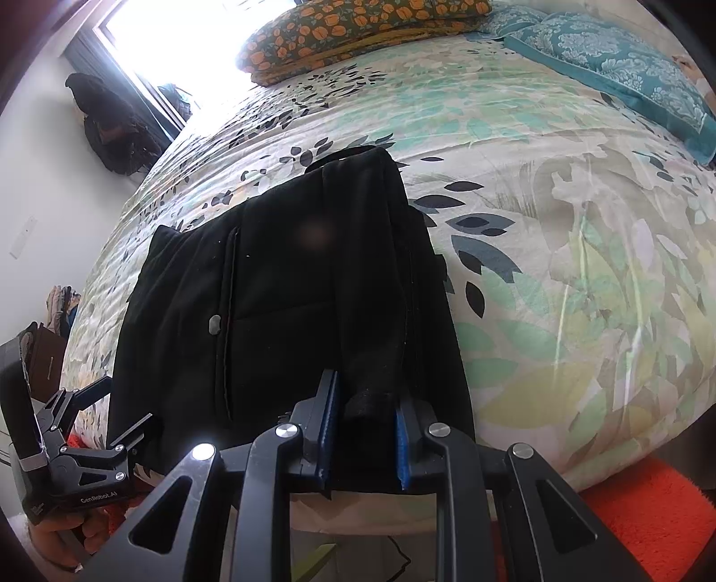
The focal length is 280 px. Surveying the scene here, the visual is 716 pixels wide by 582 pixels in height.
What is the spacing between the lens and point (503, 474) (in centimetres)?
6.1

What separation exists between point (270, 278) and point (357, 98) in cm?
46.9

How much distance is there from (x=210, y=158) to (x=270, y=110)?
8.15 inches

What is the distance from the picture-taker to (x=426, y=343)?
0.410ft

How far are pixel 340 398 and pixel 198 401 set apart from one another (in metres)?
0.10

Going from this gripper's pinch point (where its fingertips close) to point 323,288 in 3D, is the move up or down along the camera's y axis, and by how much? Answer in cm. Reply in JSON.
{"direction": "up", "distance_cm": 4.6}

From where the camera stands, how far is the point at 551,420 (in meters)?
0.11

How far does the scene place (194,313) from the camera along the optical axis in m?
0.16

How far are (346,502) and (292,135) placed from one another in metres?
0.49

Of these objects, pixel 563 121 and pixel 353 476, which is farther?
pixel 563 121

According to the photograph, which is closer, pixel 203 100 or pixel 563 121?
pixel 563 121

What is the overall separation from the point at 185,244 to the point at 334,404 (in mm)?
192

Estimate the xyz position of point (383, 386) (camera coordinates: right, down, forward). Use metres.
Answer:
(0.008, 0.031, 0.104)

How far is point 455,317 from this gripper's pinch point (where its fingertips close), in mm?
68

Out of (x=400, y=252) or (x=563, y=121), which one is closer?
(x=400, y=252)

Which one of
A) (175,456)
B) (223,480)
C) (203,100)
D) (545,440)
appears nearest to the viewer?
(223,480)

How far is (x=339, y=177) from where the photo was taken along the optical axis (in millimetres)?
144

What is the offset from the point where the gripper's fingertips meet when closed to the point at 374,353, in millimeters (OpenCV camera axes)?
(4, -17, -16)

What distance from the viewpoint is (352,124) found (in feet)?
1.12

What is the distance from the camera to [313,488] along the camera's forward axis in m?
0.06

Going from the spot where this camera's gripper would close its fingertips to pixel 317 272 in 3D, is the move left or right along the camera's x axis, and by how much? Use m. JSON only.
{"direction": "left", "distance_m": 0.024}

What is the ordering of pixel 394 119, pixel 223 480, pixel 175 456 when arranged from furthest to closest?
pixel 394 119, pixel 175 456, pixel 223 480

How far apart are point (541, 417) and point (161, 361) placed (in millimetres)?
248

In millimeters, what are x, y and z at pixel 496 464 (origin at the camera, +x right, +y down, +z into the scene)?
(40, 46, 64)

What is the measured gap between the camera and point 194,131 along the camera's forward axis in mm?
844

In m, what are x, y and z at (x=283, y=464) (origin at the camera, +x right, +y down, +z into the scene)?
(-0.022, 0.043, 0.064)

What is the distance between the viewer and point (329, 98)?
466mm
